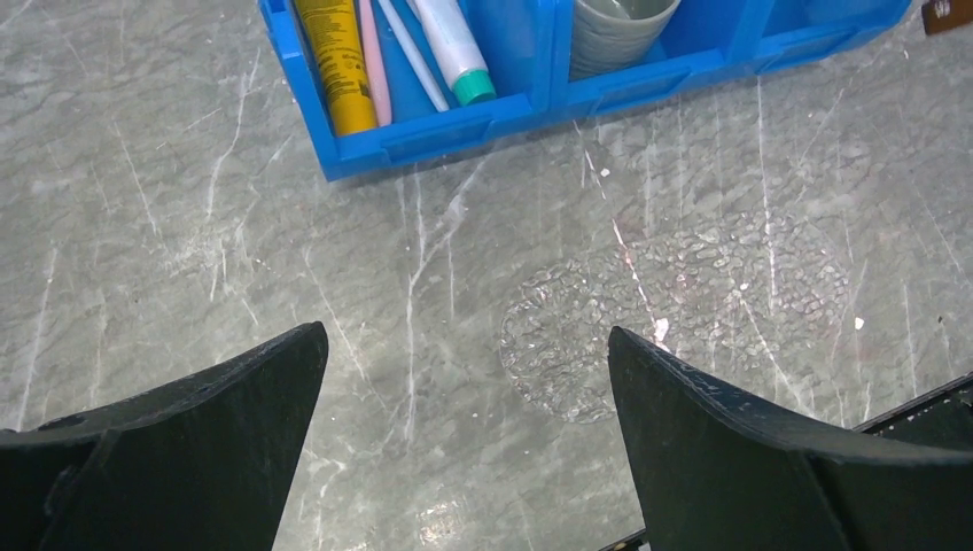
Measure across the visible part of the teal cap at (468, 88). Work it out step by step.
True size ≈ 2.7 cm
Edges: (453, 92), (491, 83)
Apparent size = √((491 - 453)² + (92 - 83)²) = 39 px
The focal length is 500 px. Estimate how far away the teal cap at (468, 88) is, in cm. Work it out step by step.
Distance from the camera = focal length × true size / apparent size = 500 × 2.7 / 39 = 34.6 cm
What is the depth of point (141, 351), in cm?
31.7
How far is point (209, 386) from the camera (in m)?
0.094
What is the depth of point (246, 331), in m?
0.329
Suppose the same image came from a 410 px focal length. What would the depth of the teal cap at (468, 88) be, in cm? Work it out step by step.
Distance from the camera = focal length × true size / apparent size = 410 × 2.7 / 39 = 28.4 cm
